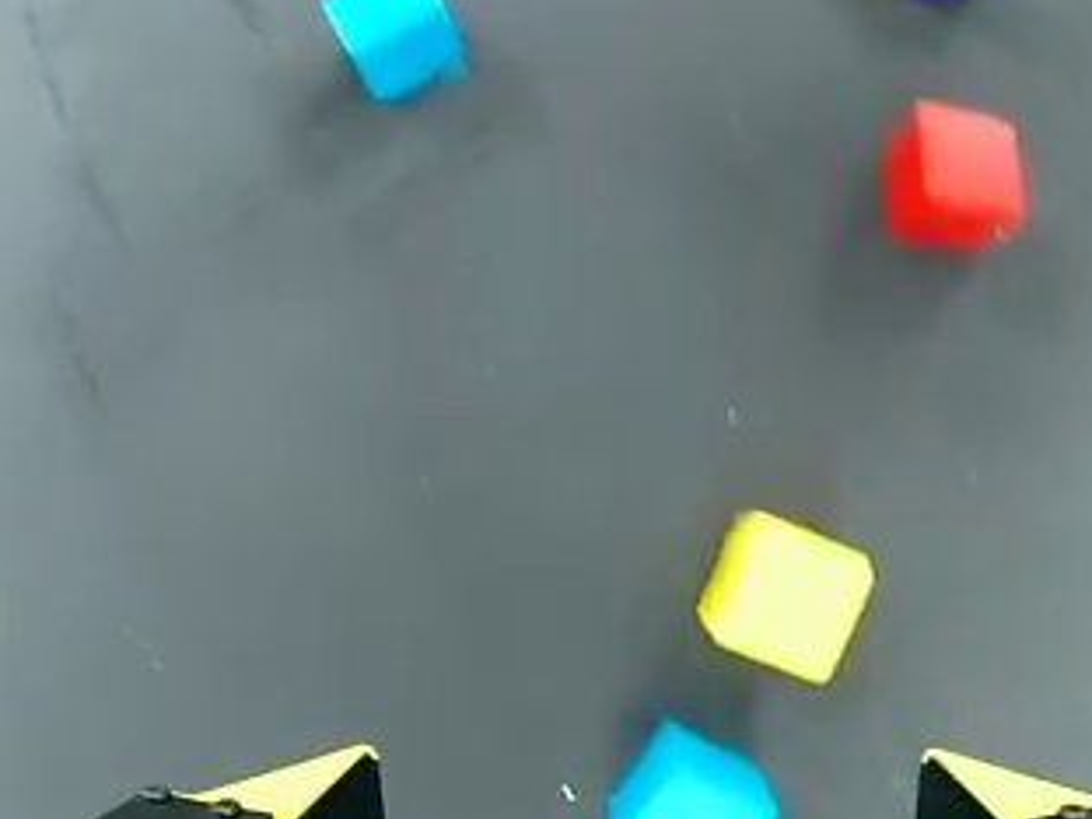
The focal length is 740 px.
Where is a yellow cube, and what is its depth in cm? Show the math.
Pixel: (789, 589)
Edge pixels: (759, 659), (811, 533)
Size in the image = √((811 - 759)² + (659 - 533)²) = 136 px
True size ≈ 3.1 cm
Depth = focal length · true size / size in the image = 740 · 3.1 / 136 = 16.9 cm
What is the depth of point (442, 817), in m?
0.190
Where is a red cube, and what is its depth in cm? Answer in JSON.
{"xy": [950, 159], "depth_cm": 16.9}
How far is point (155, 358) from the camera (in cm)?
19.2
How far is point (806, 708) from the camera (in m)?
0.194
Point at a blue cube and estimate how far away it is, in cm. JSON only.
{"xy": [390, 19], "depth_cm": 16.7}
